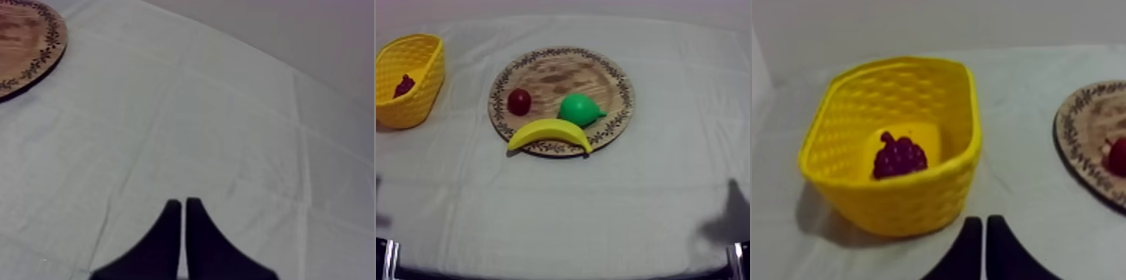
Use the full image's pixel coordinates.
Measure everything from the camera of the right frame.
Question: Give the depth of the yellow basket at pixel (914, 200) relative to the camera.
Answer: 11.8 inches

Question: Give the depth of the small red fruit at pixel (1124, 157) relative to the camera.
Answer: 14.4 inches

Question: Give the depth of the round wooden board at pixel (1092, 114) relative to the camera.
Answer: 18.7 inches

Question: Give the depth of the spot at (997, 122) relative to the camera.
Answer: 19.7 inches

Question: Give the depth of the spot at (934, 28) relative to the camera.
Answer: 26.4 inches

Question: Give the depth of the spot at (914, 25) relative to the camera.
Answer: 26.2 inches

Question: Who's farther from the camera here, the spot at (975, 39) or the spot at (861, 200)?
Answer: the spot at (975, 39)

